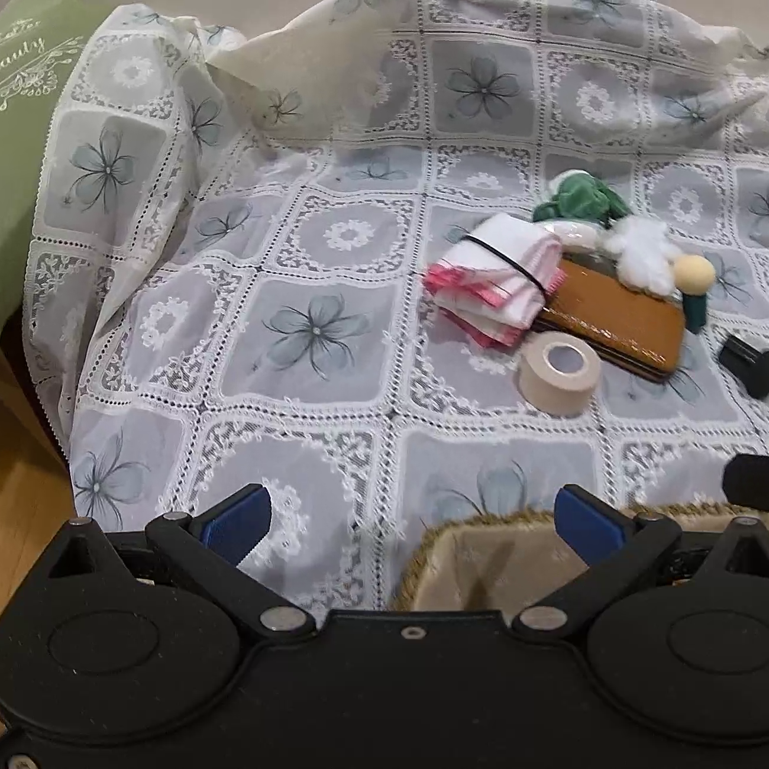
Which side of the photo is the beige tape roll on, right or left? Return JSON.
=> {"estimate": "right"}
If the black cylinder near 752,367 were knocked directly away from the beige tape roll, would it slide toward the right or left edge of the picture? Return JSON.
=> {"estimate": "right"}
